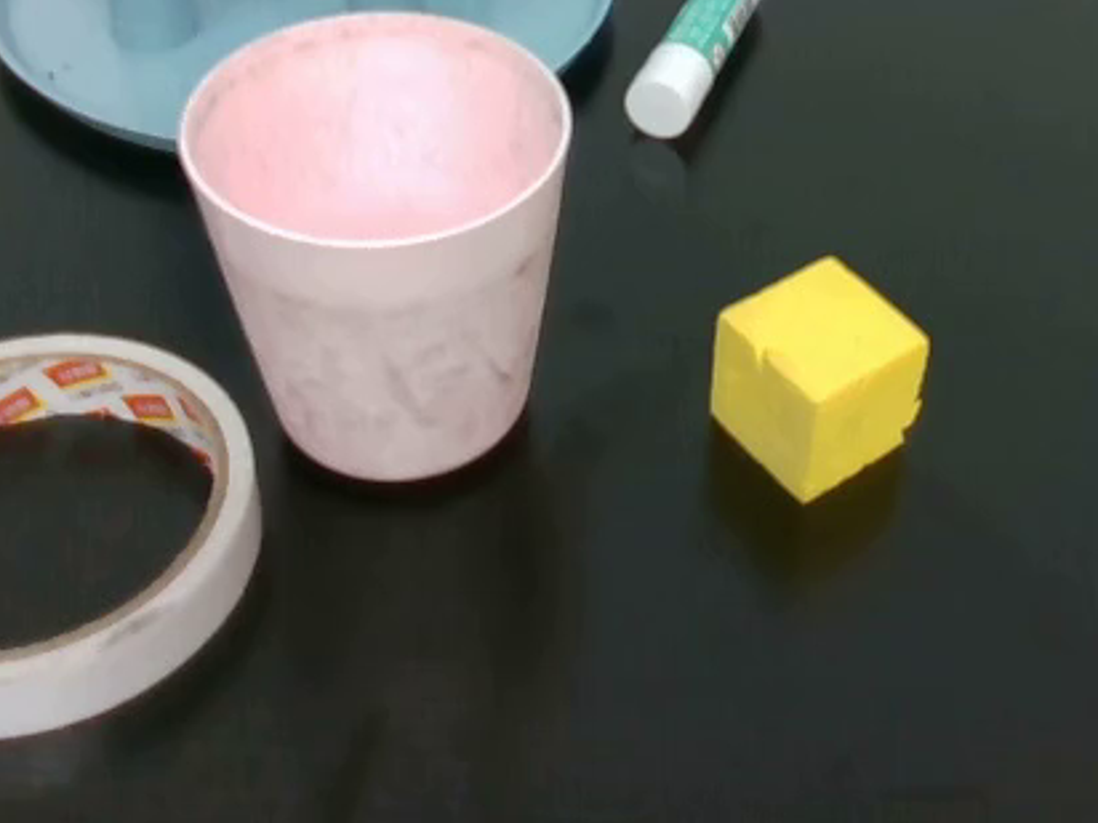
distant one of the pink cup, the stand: The stand.
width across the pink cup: 69 millimetres.
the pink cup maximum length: 101 millimetres.
